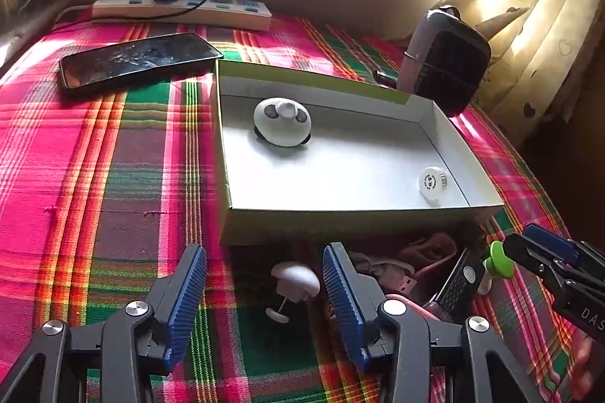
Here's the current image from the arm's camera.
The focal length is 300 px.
In image coordinates, must the white round gadget move up or down to reach the shallow white box at (x=340, y=218)?
Answer:
down
depth check: moving the black remote to the phone, does it go closer to the camera or farther from it?
Answer:
farther
Is the white round gadget too wide relative to a 3 cm gripper opening? Yes or no?
Answer:
yes
Which way, left or right, should the power strip be dragged across the image to reach the ribbed cap at (x=432, y=181)?
Answer:
right
Left or right: which way does the ribbed cap at (x=432, y=181) travel to reach the shallow white box at (x=340, y=218) in this shot?
Answer:
left
Which direction must the phone be moved, horizontally, to be centred in the photograph?
Answer:
right
